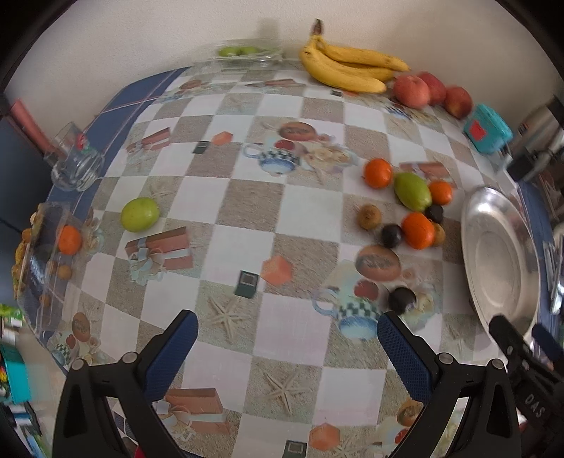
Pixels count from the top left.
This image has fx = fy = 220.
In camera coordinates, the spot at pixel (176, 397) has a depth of 0.161 m.
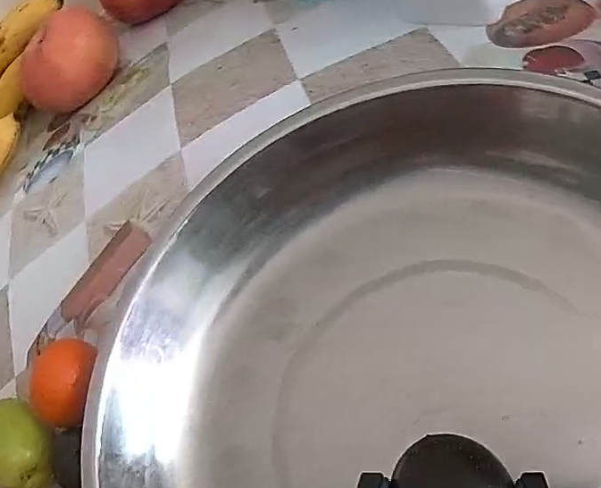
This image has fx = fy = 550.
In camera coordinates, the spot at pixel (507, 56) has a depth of 0.217 m.
